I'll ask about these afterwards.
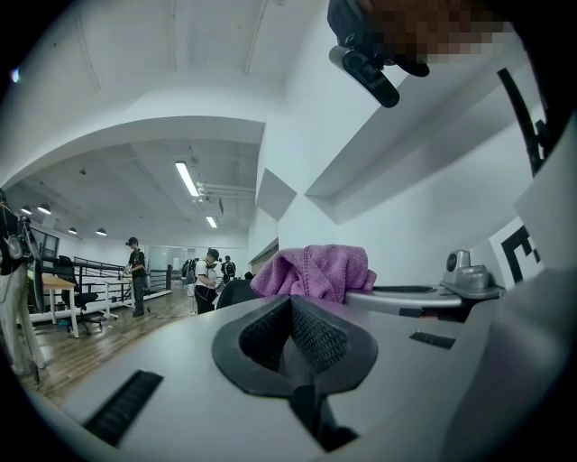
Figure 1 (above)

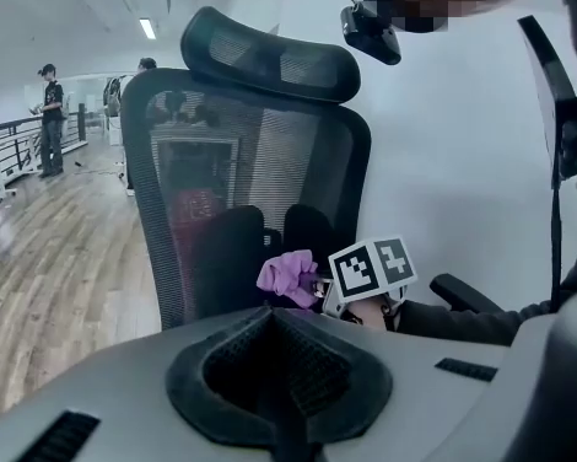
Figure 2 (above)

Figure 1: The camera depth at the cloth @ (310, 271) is 12.5 cm.
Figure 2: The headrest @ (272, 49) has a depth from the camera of 27.0 cm.
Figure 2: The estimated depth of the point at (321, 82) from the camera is 32.9 cm.
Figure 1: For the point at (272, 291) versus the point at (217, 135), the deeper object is the point at (217, 135).
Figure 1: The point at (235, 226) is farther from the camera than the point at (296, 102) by 429.6 cm.
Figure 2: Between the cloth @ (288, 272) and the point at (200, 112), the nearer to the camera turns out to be the point at (200, 112).
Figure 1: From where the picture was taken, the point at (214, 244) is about 466.4 cm away.
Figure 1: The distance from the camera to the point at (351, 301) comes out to 11.8 cm.
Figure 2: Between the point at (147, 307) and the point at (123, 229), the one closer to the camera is the point at (147, 307).
